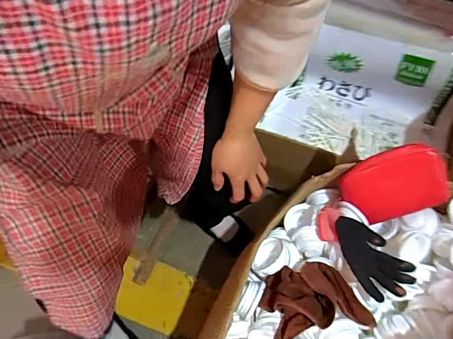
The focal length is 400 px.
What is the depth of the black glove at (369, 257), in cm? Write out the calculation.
Edge pixels: (338, 217), (414, 283)
True span ≈ 17.9 cm
Span in pixels = √((414 − 338)² + (283 − 217)²) = 101 px
Distance = focal length × true span / span in pixels = 400 × 17.9 / 101 = 70.9 cm
